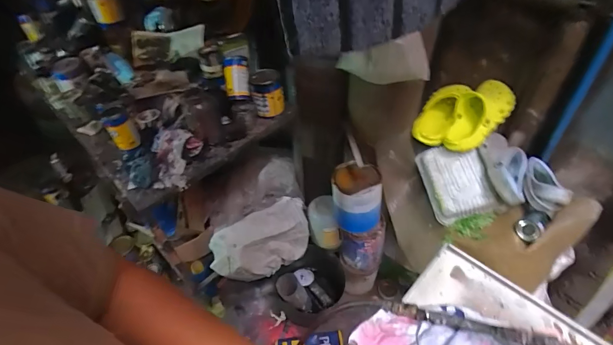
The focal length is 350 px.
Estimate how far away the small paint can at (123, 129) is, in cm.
105.7
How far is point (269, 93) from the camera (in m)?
1.102
